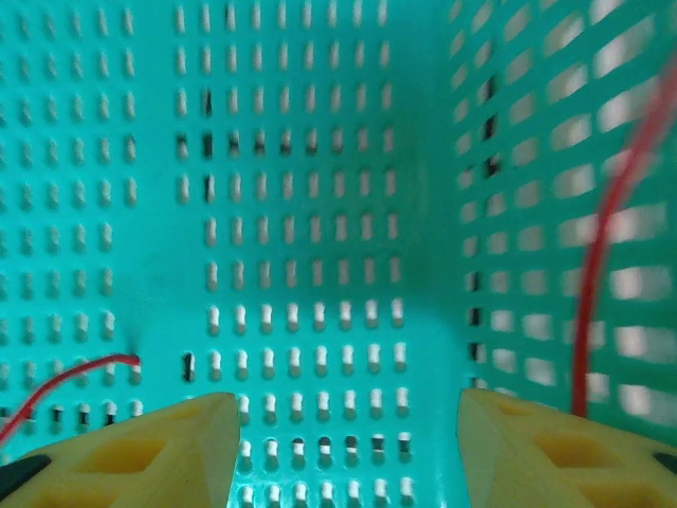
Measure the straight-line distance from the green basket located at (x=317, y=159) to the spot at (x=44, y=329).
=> roughly 4.4 in
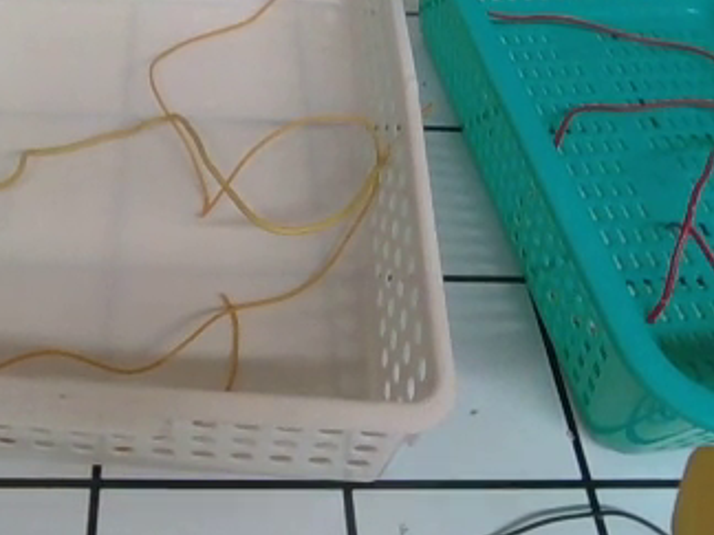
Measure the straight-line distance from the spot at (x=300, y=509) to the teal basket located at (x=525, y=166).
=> roughly 6.3 in
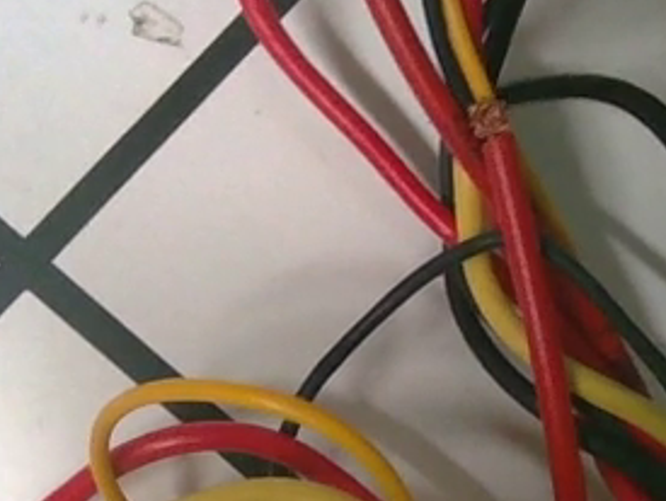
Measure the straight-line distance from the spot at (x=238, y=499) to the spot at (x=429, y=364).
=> roughly 1.3 in
